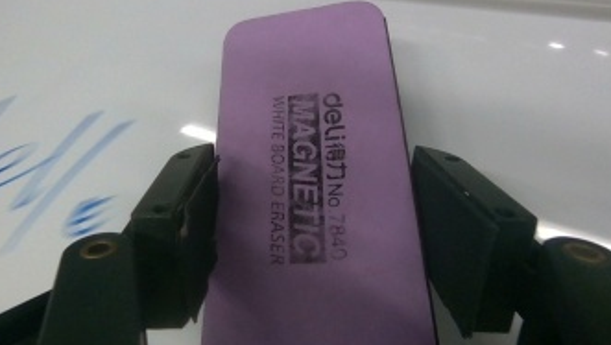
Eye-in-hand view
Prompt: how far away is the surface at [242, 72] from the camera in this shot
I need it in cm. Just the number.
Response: 10.2

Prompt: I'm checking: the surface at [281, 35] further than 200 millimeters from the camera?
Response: No.

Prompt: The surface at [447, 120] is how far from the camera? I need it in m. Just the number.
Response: 0.134

